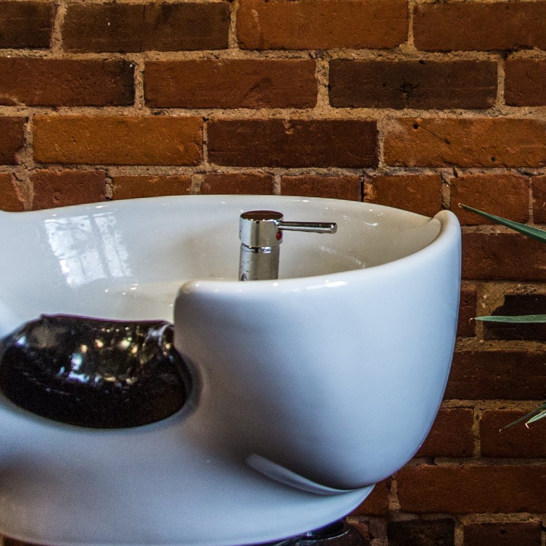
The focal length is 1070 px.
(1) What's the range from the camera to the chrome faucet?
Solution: Approx. 40.0 inches.
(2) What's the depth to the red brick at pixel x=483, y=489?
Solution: Approx. 52.5 inches.
